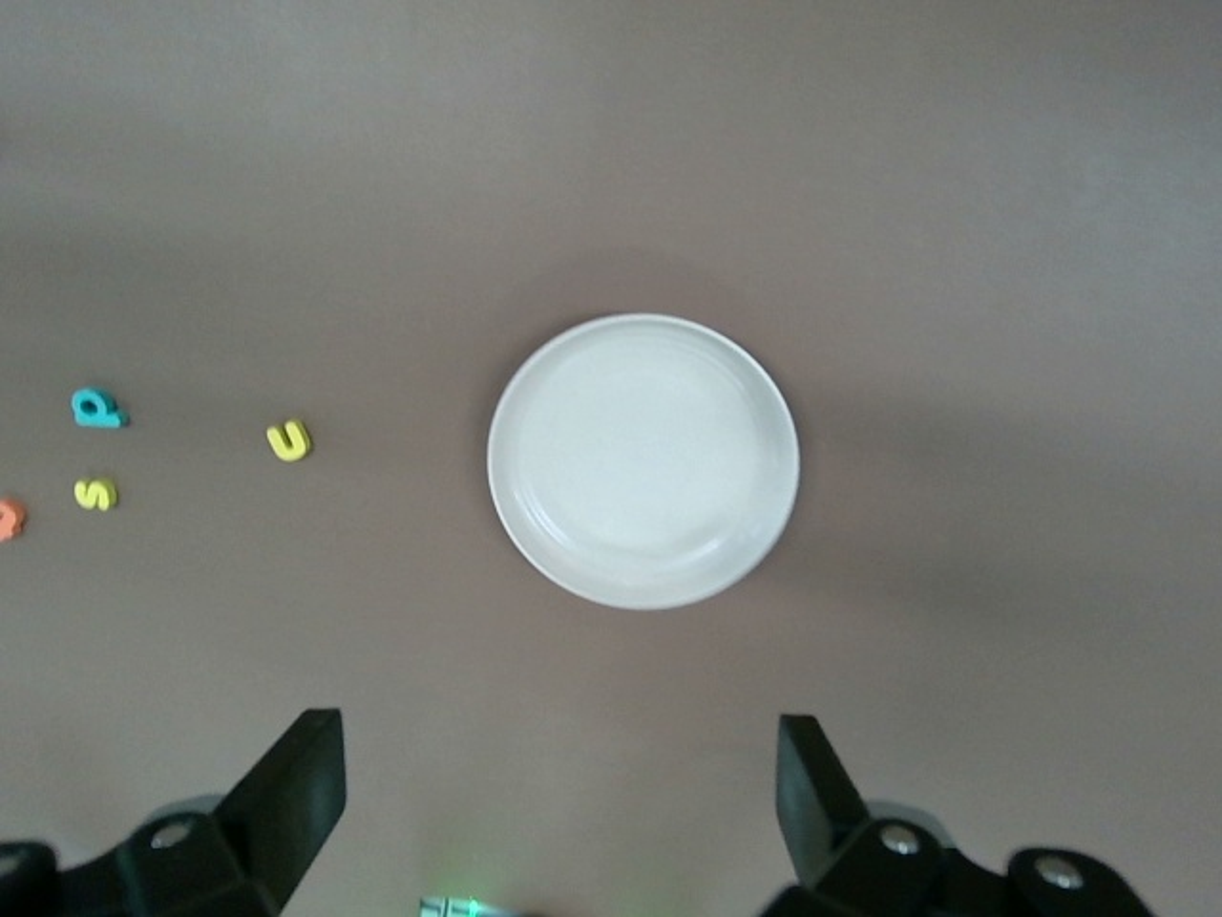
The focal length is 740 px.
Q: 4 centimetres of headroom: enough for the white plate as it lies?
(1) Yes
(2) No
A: 1
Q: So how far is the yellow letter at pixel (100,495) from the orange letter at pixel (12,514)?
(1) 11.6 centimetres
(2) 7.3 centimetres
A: 2
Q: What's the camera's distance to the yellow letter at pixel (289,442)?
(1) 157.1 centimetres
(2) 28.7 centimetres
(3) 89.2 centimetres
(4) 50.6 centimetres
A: 4
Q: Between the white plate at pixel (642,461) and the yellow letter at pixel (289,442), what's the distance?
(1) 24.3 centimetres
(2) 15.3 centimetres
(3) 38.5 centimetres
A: 1
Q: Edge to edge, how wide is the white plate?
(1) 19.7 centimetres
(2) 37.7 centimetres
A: 1
